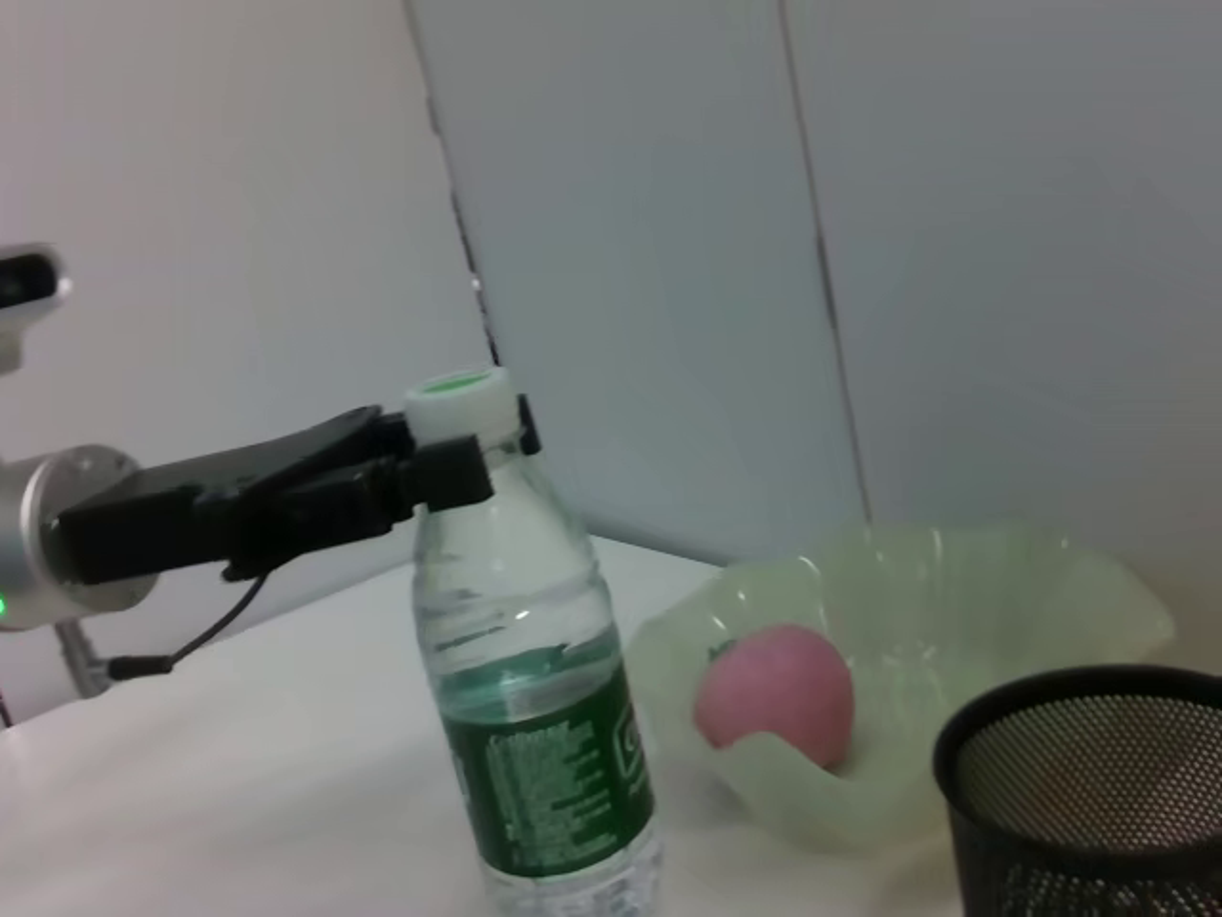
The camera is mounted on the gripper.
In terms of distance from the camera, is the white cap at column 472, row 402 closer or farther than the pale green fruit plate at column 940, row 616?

closer

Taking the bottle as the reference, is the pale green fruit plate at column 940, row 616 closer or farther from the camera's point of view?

farther

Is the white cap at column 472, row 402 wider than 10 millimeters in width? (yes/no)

Yes.

